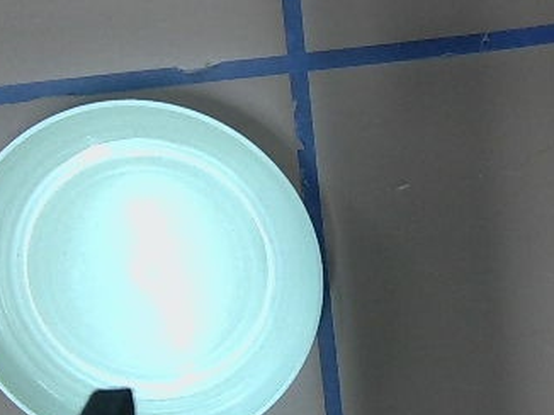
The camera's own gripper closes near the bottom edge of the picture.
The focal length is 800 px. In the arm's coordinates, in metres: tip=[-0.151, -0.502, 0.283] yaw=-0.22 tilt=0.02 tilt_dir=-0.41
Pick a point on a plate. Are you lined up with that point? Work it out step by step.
Plate: at (138, 247)
Going straight down, the gripper lands at: (340, 178)
Error right in the picture ≈ -0.113 m
Error up in the picture ≈ -0.036 m
Picture right, in the arm's axes = (cos(yaw), sin(yaw)) = (cos(-0.22), sin(-0.22)) = (0.976, -0.218)
Picture up, in the arm's axes = (-sin(yaw), cos(yaw)) = (0.218, 0.976)
Move = error right × picture right + error up × picture up = -0.113 × (0.976, -0.218) + (-0.036) × (0.218, 0.976) = (-0.118, -0.011) m
Goal = tip + move = (-0.151, -0.502) + (-0.118, -0.011) = (-0.269, -0.513) m
Length of the move = √((-0.118)² + (-0.011)²) = 0.119 m
Lined up (within 0.02 m)? 0.119 ≥ 0.02, so no
